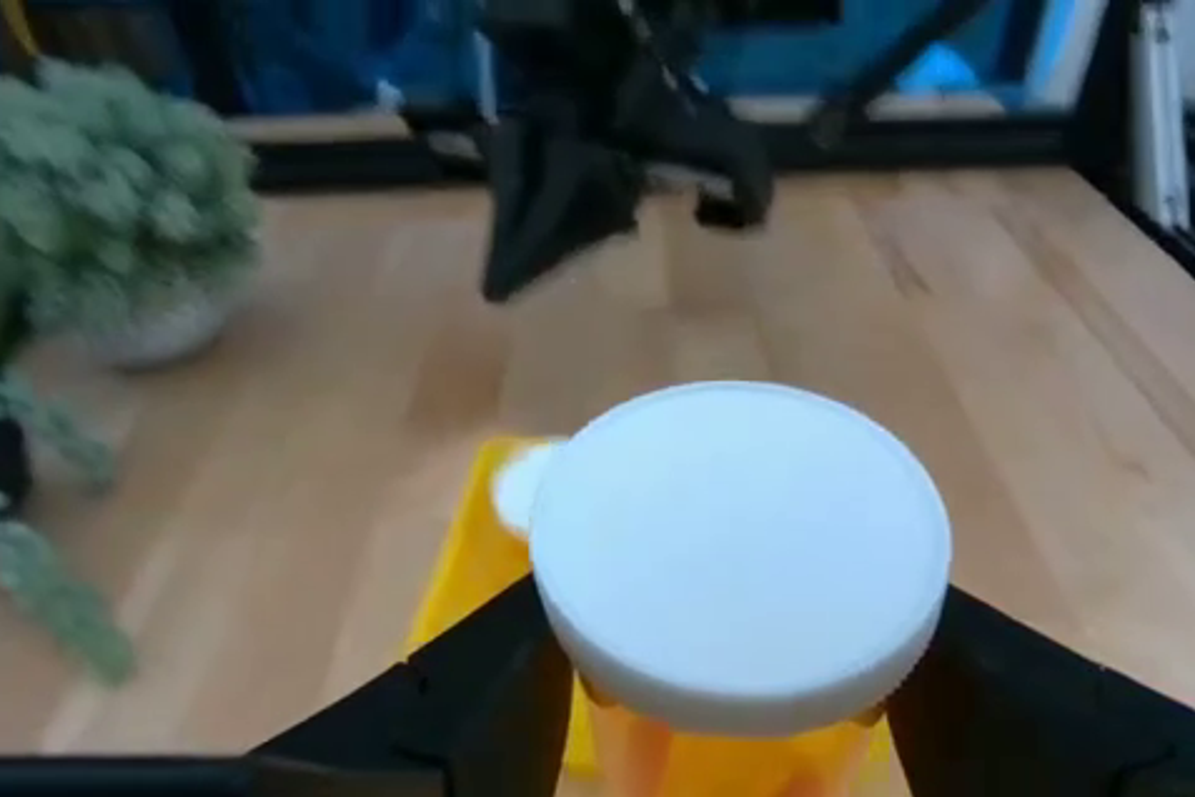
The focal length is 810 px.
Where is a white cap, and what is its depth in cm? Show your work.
Position in the image: (742, 535)
Opposite edges: (534, 560), (948, 560)
Size in the image = 948 - 534 = 414 px
True size ≈ 4.1 cm
Depth = focal length · true size / size in the image = 810 · 4.1 / 414 = 8.0 cm
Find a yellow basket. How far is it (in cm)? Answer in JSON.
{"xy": [482, 565], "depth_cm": 26.4}
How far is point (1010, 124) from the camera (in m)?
0.648
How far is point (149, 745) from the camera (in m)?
0.272
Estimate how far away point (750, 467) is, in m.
0.089
